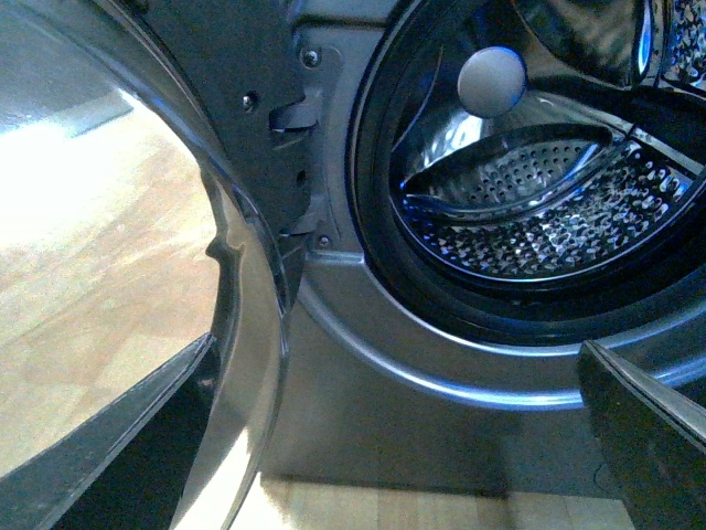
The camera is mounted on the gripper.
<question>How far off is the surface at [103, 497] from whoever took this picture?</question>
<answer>6.2 cm</answer>
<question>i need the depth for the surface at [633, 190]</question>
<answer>59.5 cm</answer>
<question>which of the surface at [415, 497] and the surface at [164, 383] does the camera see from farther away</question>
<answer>the surface at [415, 497]</answer>
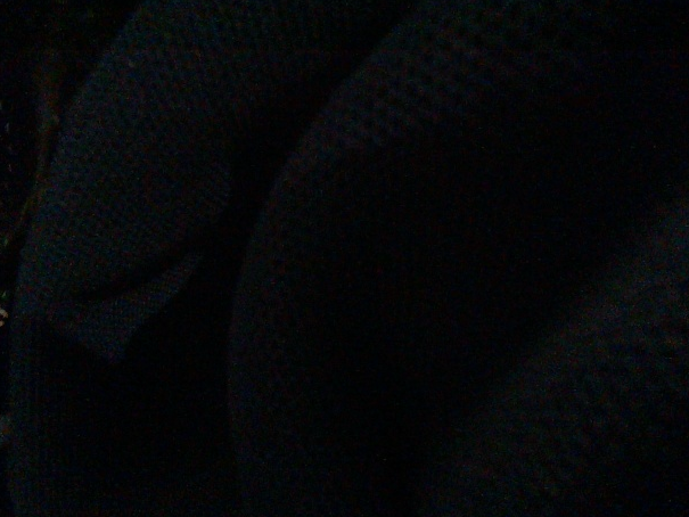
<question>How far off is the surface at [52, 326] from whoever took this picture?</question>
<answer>6.5 cm</answer>
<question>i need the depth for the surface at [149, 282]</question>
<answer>6.8 cm</answer>
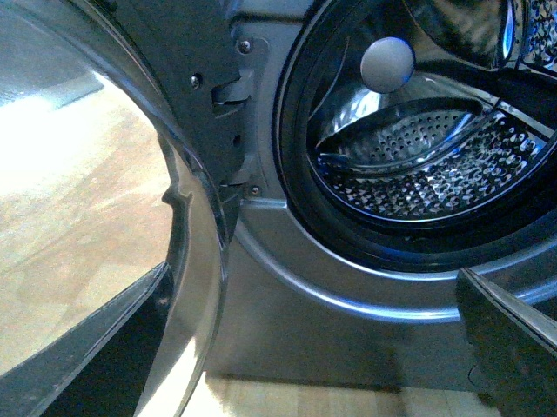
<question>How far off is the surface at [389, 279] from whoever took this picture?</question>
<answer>46.9 cm</answer>
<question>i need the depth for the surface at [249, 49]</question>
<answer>30.6 cm</answer>
